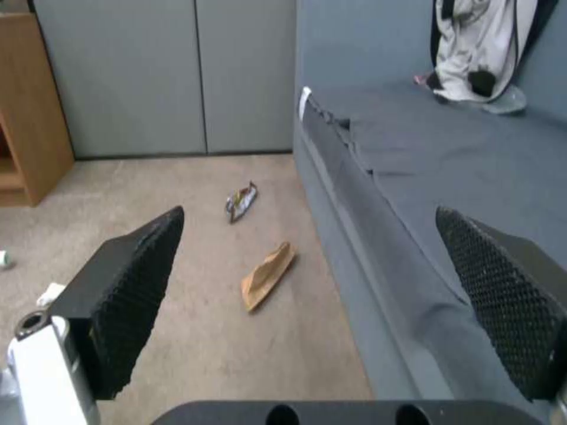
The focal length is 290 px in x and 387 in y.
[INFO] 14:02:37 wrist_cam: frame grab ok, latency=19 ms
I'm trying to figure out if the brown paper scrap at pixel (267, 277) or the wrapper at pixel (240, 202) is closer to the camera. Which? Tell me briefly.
The brown paper scrap is in front.
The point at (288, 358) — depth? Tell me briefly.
61.3 cm or so.
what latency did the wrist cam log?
19 ms
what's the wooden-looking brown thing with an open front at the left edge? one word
Cabinet
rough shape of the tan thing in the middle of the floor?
long and narrow, slightly twisted
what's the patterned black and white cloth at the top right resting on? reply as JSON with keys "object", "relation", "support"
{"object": "patterned cloth", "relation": "on", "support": "blue-grey fabric surface"}
